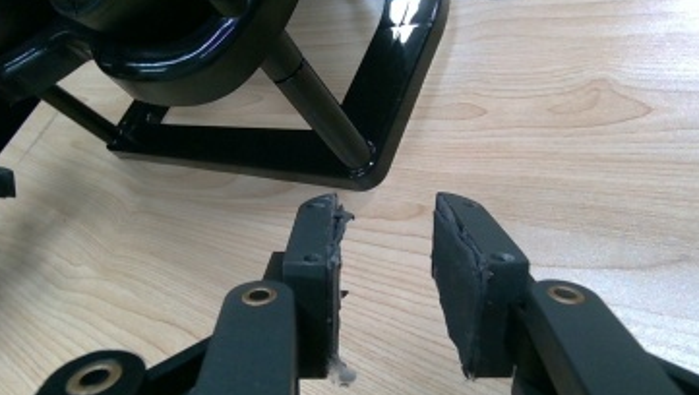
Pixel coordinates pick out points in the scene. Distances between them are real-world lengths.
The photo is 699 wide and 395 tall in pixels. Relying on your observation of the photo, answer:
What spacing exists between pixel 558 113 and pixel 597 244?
0.214 ft

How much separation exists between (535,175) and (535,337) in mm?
127

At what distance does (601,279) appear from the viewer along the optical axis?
14.8 centimetres

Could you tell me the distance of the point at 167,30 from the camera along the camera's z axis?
160mm

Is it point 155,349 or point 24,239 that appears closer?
point 155,349

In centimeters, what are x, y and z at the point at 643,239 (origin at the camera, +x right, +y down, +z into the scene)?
(10.5, 1.5, 14.8)

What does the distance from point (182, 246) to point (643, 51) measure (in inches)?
10.43

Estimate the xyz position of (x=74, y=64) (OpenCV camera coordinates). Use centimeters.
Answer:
(-15.5, -7.5, 23.9)

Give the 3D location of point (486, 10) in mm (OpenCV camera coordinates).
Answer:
(79, -107, 241)

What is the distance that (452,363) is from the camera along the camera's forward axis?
0.157 m

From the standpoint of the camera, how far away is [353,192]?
221 millimetres

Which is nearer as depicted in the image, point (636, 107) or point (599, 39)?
point (636, 107)

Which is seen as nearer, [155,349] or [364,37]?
[155,349]

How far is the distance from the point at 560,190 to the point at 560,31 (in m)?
0.091

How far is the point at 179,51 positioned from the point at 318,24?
0.189 metres

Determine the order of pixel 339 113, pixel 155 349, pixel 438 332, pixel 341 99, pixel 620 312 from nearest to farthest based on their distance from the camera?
pixel 620 312, pixel 438 332, pixel 339 113, pixel 155 349, pixel 341 99

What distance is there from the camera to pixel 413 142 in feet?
0.719

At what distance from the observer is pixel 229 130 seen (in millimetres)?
283

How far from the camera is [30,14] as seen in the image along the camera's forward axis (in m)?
0.231

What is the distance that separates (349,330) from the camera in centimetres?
18.4

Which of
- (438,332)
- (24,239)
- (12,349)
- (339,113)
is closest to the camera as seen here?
(438,332)

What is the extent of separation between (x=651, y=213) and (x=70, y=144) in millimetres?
481

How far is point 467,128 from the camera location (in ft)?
0.679
